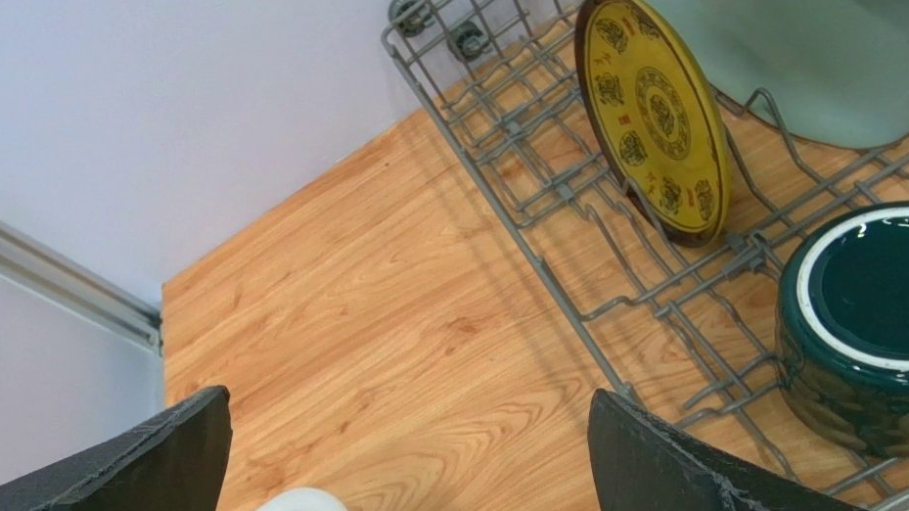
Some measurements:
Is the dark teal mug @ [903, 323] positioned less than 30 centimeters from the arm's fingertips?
yes

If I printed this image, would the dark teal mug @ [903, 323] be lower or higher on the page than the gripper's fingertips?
higher

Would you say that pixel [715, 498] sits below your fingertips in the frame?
yes

